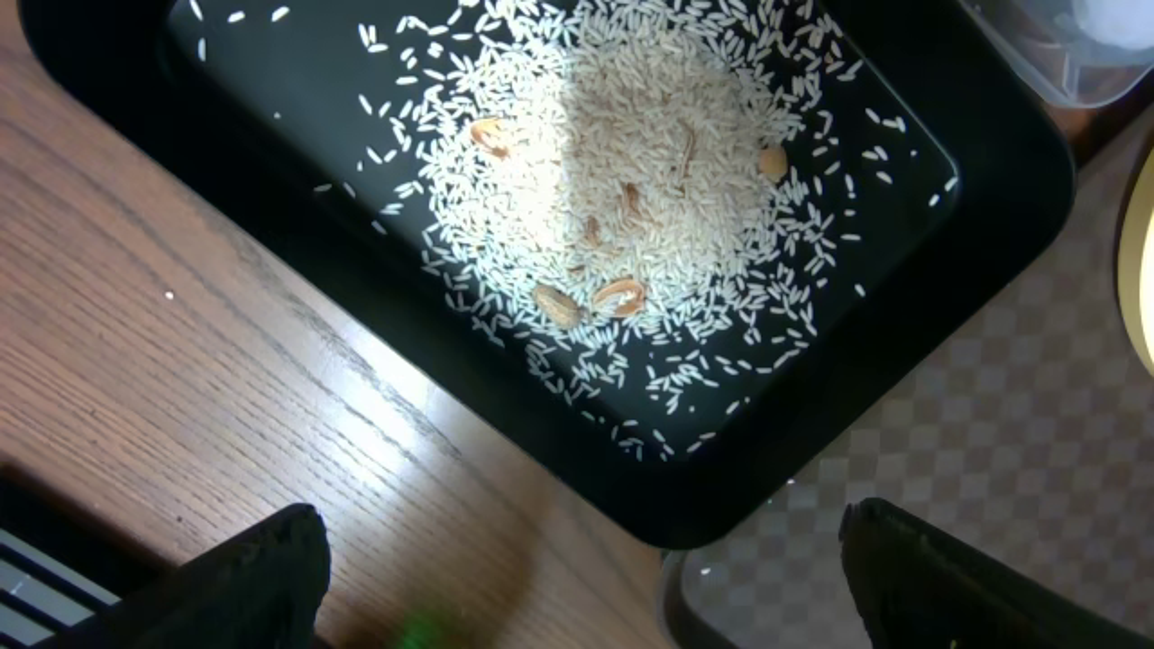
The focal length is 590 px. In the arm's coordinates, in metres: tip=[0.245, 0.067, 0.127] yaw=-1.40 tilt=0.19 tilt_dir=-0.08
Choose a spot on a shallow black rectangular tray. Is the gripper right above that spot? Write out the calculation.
Shallow black rectangular tray: pixel (678, 503)
Spot straight below the gripper: (562, 317)
Gap right in the image ≈ 0.046 m
Gap up in the image ≈ -0.072 m
Image right, in the arm's axes = (cos(yaw), sin(yaw)) = (cos(-1.40), sin(-1.40)) = (0.170, -0.985)
Image up, in the arm's axes = (-sin(yaw), cos(yaw)) = (0.985, 0.170)
Move = gap right × image right + gap up × image up = 0.046 × (0.170, -0.985) + (-0.072) × (0.985, 0.170) = (-0.063, -0.058) m
Target = tip + move = (0.245, 0.067) + (-0.063, -0.058) = (0.182, 0.009) m
Length of the move = √((-0.063)² + (-0.058)²) = 0.086 m
Lined up (within 0.02 m)? 0.086 ≥ 0.02, so no
